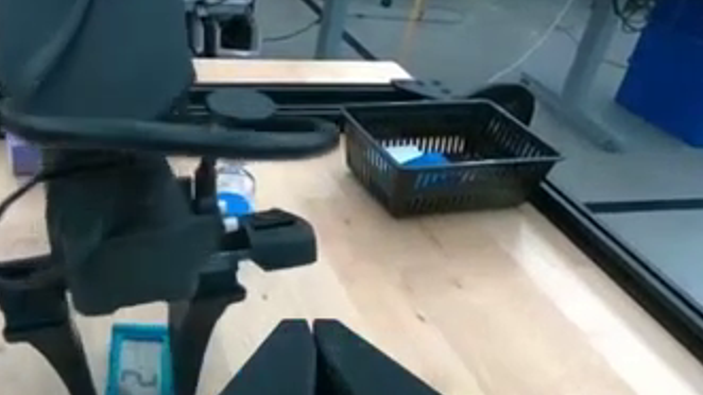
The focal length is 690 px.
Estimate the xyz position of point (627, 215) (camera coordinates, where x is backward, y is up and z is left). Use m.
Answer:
(-2.530, -0.066, -0.926)

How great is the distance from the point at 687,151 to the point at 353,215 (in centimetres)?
291.0

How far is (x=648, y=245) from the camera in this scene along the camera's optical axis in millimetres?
2385

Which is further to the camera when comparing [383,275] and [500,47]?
[500,47]

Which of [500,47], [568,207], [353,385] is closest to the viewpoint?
[353,385]

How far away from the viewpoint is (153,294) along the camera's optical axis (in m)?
0.254

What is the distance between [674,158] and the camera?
3020mm

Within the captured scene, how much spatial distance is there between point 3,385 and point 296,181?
0.980ft

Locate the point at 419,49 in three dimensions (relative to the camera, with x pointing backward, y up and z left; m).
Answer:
(-3.418, 0.701, -0.307)

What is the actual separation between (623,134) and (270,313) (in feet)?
9.779

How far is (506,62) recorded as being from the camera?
345.9 cm

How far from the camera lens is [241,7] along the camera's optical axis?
2.182 m

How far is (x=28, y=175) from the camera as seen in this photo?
50.3 centimetres

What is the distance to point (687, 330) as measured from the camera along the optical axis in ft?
1.613

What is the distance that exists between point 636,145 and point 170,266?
309.0 centimetres

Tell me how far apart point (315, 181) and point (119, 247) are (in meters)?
0.346

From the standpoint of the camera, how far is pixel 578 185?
104.41 inches

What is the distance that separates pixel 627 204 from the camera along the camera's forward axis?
102.19 inches

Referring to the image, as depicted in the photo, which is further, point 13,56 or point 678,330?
point 678,330

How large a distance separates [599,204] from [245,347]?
92.31 inches

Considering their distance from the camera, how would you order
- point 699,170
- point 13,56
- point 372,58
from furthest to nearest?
point 372,58 → point 699,170 → point 13,56

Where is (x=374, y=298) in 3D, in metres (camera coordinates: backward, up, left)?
(-0.461, -0.067, -0.014)

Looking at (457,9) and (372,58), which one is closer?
(372,58)
